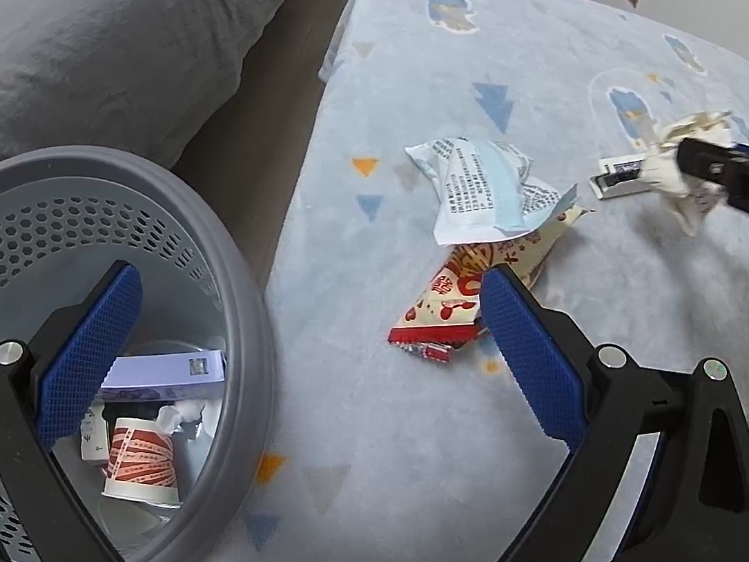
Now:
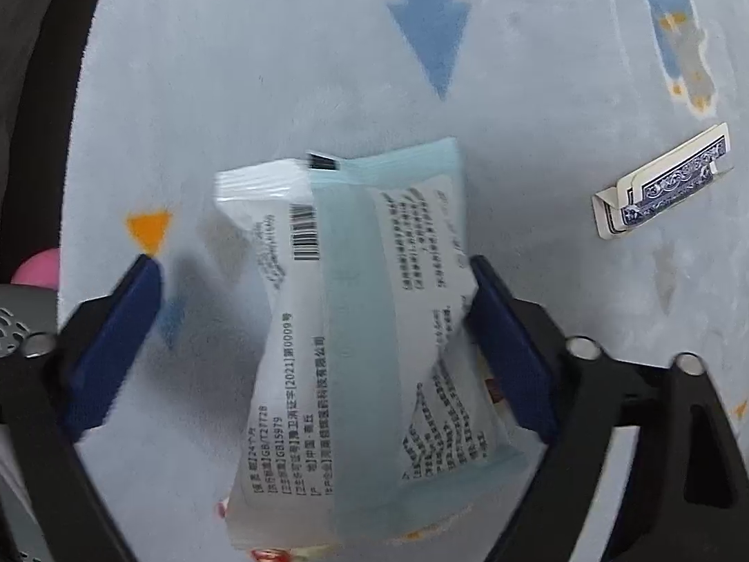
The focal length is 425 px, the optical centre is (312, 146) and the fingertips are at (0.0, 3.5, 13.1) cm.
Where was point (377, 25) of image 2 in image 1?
[471, 105]
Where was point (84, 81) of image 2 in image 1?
[326, 106]
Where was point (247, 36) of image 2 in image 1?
[412, 100]
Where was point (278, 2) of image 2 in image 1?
[426, 91]
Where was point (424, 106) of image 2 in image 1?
[496, 135]
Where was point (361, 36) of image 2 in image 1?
[465, 107]
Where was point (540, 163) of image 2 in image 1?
[557, 163]
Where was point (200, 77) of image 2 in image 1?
[390, 112]
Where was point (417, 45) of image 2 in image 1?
[490, 114]
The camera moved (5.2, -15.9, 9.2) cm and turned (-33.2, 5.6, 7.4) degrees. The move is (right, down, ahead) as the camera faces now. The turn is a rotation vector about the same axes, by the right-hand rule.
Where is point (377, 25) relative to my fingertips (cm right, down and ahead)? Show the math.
Match in image 1: (471, 105)
Lens distortion: small
With the camera's turn undone = (471, 105) rotated by (33.2, -5.6, -7.4) degrees = (435, -212)
Disparity in y = -212 - 25 = -237 px
Pixels from centre = -212 - 146 = -358 px
Depth = (focal length * move down - pixels from centre * move ahead) / disparity = (425 * (-15.9) - (-358) * 9.2) / (-237) = (-6757.5 - (-3293.6)) / (-237) = -3463.9 / (-237) = 14.6 cm
Right of the camera ≈ 2.3 cm
Down from the camera ≈ -4.3 cm
Offset = (right, down, depth) - fingertips = (2.3, -4.3, 14.6) - (0.0, 3.5, 13.1) = (2.3, -7.8, 1.5) cm
Would the fingertips close on that exact spot? no
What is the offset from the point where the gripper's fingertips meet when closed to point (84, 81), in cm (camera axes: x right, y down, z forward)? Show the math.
Match in image 1: (326, 106)
Lens distortion: large, but it mostly cancels out here
With the camera's turn undone = (326, 106) rotated by (33.2, -5.6, -7.4) degrees = (255, -192)
Disparity in y = -192 - 81 = -273 px
Pixels from centre = -192 - 146 = -338 px
Depth = (focal length * move down - pixels from centre * move ahead) / disparity = (425 * (-15.9) - (-338) * 9.2) / (-273) = (-6757.5 - (-3109.6)) / (-273) = -3647.9 / (-273) = 13.4 cm
Right of the camera ≈ -8.1 cm
Down from the camera ≈ -2.3 cm
Offset = (right, down, depth) - fingertips = (-8.1, -2.3, 13.4) - (0.0, 3.5, 13.1) = (-8.1, -5.8, 0.3) cm
Would the fingertips close on that exact spot? no
